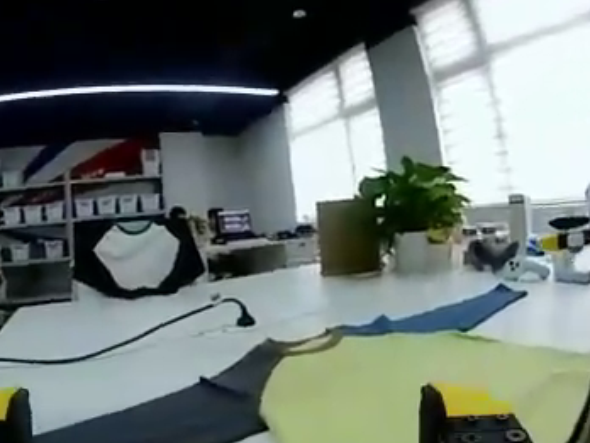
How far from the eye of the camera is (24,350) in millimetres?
496

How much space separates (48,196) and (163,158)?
1.871 metres

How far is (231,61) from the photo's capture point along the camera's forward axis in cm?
365.1

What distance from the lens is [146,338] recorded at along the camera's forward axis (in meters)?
0.610

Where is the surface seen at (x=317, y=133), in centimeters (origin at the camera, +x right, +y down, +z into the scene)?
(29.7, -106.2, 424.2)

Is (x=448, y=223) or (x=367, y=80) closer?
(x=448, y=223)

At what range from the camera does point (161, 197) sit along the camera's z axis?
5035mm

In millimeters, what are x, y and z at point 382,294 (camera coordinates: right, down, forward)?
(220, 176, 854)

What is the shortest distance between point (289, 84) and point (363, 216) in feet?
12.306

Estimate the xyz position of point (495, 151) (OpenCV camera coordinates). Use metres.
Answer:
(1.528, -0.516, 2.339)

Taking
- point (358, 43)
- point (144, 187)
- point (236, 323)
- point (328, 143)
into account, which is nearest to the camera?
point (236, 323)

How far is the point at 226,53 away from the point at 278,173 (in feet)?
6.578

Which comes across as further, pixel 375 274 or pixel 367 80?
pixel 367 80

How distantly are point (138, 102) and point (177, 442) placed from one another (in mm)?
4957

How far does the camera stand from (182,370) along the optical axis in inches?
18.16

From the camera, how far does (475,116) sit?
2444 mm

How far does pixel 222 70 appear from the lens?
3.815m

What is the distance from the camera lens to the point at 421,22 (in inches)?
105.98

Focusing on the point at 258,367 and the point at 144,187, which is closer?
the point at 258,367

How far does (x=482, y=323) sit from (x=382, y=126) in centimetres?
298.4

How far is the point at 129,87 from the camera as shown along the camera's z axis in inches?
134.59

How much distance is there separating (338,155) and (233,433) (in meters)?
3.833

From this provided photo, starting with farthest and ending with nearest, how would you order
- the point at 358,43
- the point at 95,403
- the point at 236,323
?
the point at 358,43
the point at 236,323
the point at 95,403
